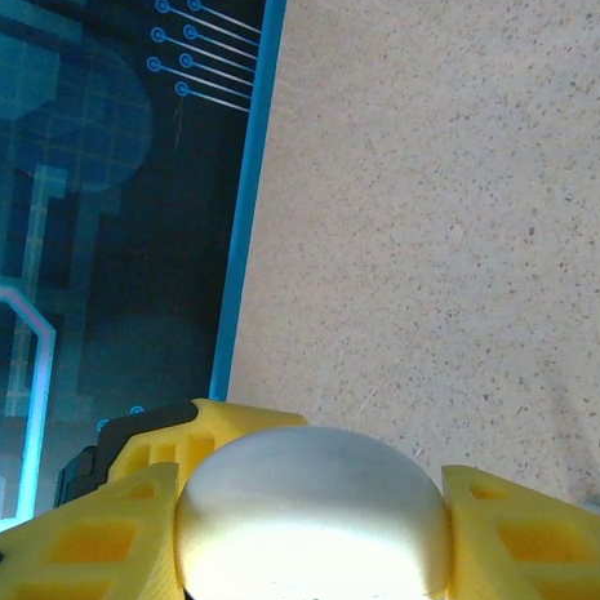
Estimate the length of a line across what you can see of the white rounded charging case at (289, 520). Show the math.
True span ≈ 4.2 cm
Opposite edges: (180, 520), (447, 520)
Span in the image = 447 − 180 = 267 px
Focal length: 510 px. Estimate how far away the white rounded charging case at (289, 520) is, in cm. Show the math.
Distance = focal length × true span ÷ span in the image = 510 × 4.2 ÷ 267 = 8.0 cm
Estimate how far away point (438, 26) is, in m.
0.392
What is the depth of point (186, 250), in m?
0.685
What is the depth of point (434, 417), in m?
0.351
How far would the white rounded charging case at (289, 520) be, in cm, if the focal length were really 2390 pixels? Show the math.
Distance = focal length × true span ÷ span in the image = 2390 × 4.2 ÷ 267 = 37.6 cm
